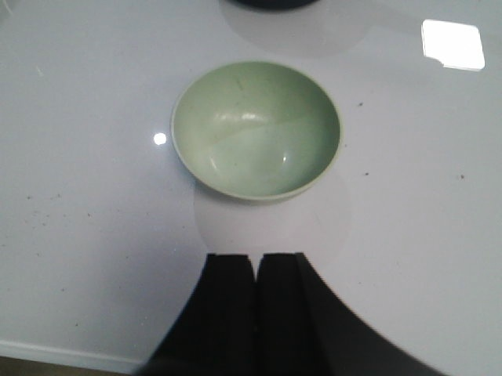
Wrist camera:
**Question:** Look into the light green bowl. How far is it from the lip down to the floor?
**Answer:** 5 cm.

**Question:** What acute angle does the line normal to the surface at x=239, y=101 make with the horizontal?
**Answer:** 17 deg.

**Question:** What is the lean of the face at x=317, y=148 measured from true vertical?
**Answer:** 22 deg.

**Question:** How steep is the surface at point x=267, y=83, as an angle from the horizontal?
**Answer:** 71 deg.

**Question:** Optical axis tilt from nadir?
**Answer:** 26 deg.

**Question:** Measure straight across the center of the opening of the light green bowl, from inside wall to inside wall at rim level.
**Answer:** 13 cm.

